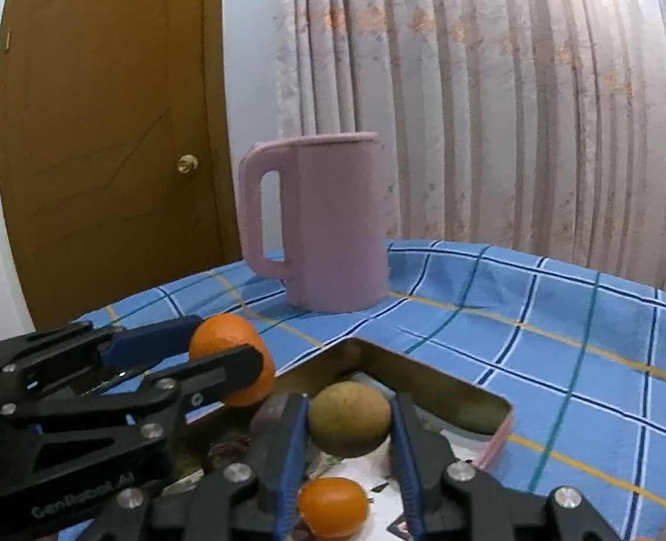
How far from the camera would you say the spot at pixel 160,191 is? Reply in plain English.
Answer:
Looking through the camera, the spot at pixel 160,191 is about 98.6 cm away.
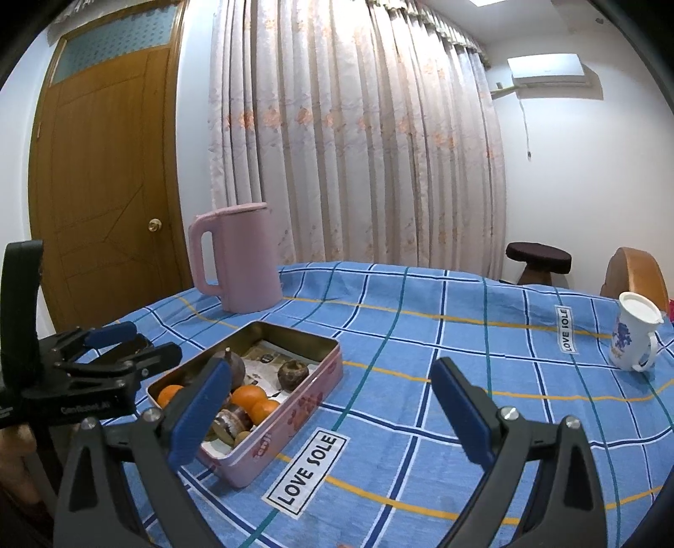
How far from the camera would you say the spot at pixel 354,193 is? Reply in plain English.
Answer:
Looking through the camera, the spot at pixel 354,193 is about 131.3 cm away.
